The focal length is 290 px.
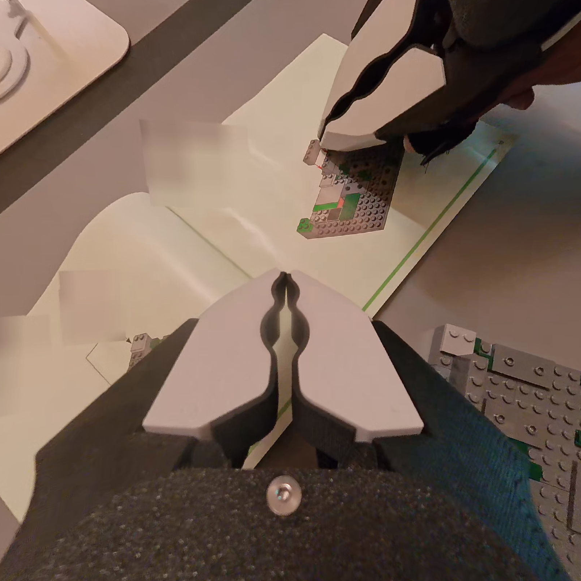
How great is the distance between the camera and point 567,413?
162 millimetres

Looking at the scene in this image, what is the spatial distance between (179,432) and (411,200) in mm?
200

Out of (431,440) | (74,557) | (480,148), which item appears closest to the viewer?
(74,557)

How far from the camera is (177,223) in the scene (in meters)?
0.200

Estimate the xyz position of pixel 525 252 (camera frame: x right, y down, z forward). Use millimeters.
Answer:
(152, -24, 192)

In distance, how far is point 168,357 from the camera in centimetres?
8.0

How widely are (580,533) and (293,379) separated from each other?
19.0cm

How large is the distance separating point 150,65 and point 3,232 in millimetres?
180

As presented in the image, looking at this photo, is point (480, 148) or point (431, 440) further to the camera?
point (480, 148)

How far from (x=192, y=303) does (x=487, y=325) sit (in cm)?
17.9

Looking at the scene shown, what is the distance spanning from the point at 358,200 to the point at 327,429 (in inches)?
6.78

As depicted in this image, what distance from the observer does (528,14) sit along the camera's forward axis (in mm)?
108

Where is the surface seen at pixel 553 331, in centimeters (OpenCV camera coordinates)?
(15.8, 2.5, 17.7)

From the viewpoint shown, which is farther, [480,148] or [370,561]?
[480,148]

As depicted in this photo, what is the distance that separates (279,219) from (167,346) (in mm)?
140

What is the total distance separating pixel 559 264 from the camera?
0.618 feet

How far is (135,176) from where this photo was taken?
0.728ft

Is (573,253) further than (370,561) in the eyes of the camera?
Yes

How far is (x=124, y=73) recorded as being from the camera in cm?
25.1

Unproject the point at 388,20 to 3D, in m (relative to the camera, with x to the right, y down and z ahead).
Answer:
(0.050, -0.139, 0.153)

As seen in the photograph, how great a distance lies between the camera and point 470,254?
0.193 m

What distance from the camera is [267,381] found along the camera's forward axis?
7.4 cm

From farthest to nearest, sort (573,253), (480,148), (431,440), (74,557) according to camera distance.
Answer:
1. (480,148)
2. (573,253)
3. (431,440)
4. (74,557)
